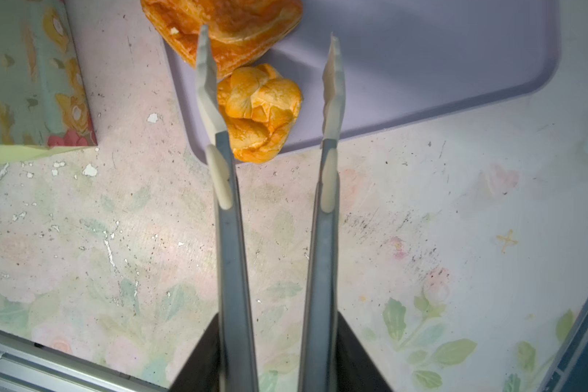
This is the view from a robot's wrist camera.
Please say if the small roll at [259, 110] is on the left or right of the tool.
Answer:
Left.
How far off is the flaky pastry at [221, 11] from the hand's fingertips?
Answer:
21.1 centimetres.
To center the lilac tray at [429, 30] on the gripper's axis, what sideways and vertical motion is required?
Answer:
Right 16.1 centimetres and up 10.5 centimetres.
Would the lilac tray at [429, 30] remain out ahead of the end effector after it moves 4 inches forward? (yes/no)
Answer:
Yes.
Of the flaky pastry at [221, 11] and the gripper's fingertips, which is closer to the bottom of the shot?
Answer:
The gripper's fingertips.
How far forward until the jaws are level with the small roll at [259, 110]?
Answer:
17.0 centimetres.
